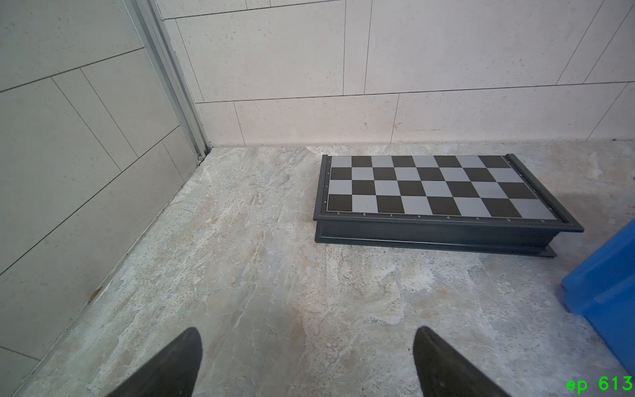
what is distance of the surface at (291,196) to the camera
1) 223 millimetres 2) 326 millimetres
2) 326 millimetres
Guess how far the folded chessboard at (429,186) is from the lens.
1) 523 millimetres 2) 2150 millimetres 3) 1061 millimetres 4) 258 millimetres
4) 258 millimetres
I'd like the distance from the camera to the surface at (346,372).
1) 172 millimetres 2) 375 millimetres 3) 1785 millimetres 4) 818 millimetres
1) 172 millimetres
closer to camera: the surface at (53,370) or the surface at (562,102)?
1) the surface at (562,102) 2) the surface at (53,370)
2) the surface at (53,370)
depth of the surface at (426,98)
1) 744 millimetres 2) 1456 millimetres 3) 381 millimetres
3) 381 millimetres
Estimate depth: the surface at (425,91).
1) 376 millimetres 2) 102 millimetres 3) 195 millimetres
1) 376 millimetres
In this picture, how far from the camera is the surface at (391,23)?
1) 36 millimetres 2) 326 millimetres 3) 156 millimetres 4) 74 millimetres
2) 326 millimetres
